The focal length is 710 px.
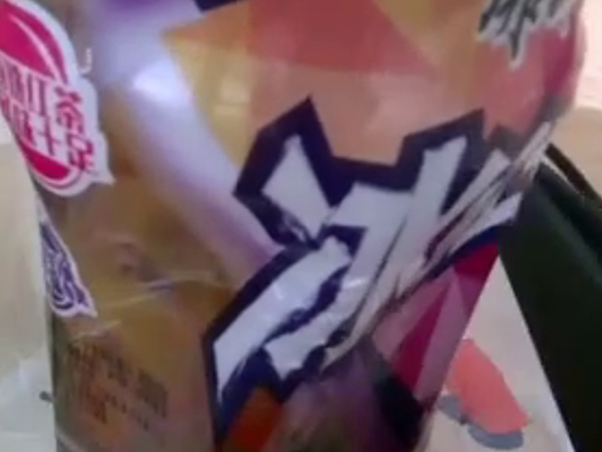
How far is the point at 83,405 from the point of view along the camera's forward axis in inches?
3.12

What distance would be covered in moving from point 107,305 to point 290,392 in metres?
0.020

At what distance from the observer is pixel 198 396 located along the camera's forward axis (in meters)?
0.071

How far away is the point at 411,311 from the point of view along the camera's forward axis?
2.86 inches

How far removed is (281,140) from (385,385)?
33 millimetres

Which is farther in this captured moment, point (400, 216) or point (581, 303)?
point (581, 303)

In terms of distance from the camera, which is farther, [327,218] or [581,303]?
[581,303]

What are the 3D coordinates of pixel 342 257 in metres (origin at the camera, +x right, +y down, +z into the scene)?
(0.003, 0.003, 0.064)

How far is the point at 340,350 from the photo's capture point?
70 millimetres

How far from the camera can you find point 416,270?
69 millimetres

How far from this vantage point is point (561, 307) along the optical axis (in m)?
0.108

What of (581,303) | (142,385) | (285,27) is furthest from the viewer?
(581,303)

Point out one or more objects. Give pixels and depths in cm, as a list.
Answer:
- pink sticker (42, 92): 5.6 cm

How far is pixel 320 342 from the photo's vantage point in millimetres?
69

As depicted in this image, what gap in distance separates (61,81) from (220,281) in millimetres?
22

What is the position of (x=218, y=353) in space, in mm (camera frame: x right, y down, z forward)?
(-8, 12, 68)

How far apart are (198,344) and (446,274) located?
25mm

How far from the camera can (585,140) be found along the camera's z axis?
1.109ft
